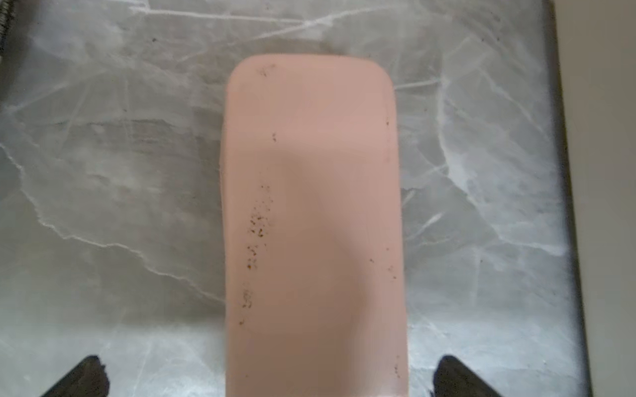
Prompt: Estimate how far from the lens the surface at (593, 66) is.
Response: 163mm.

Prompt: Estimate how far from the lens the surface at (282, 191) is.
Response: 125mm.

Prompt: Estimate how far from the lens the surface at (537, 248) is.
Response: 181mm.

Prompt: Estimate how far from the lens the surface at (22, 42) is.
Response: 135mm.

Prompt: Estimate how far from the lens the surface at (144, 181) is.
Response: 144mm.

